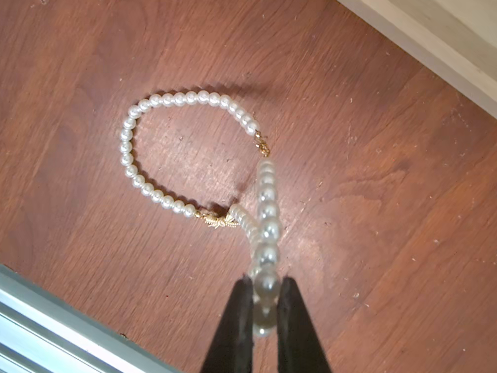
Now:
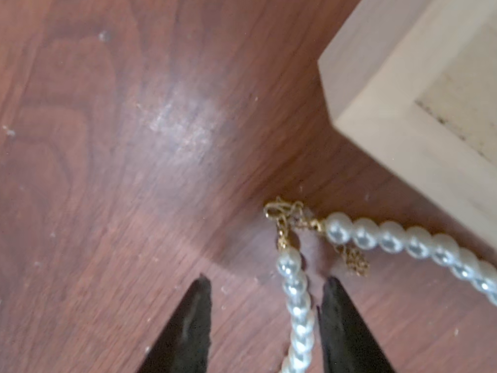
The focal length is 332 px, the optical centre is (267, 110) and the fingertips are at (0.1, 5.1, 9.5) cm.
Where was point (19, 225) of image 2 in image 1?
[114, 54]
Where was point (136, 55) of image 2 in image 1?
out of view
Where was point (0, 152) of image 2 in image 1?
[111, 8]
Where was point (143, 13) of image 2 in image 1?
out of view
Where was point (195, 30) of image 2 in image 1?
out of view
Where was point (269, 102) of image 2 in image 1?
out of view
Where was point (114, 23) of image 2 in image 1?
out of view
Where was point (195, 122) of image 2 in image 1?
out of view
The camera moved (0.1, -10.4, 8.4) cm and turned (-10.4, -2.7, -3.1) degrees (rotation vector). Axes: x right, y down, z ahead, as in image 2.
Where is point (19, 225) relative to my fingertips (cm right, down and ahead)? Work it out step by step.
Same point in image 1: (114, 54)
Lens distortion: small
With the camera's turn undone = (114, 54) rotated by (10.4, 2.7, 3.1) degrees = (130, -17)
Disparity in y = -17 - 225 = -242 px
Pixels from centre = -17 - 110 = -127 px
Depth = (focal length * move down - pixels from centre * move ahead) / disparity = (332 * (-10.4) - (-127) * 8.4) / (-242) = (-3452.8 - (-1066.8)) / (-242) = -2386 / (-242) = 9.9 cm
Right of the camera ~ -7.4 cm
Down from the camera ~ 3.2 cm
From the fingertips = (right, down, depth) - fingertips = (-7.4, 3.2, 9.9) - (0.1, 5.1, 9.5) = (-7.5, -1.9, 0.4) cm
Between the fingers? no
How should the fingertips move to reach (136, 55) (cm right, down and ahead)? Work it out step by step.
Same point in image 1: out of view, so can't triangulate
Depth by eye ~ 8.5 cm
Right of the camera = (x - centre x) * depth / focal length = (136 - 267) * 8.5 / 332 = -3.4 cm
Down from the camera = (y - centre y) * depth / focal length = (55 - 110) * 8.5 / 332 = -1.4 cm
From the fingertips = (right, down, depth) - fingertips = (-3.4, -1.4, 8.5) - (0.1, 5.1, 9.5) = (-3.5, -6.5, -1.0) cm
Between the fingers? no
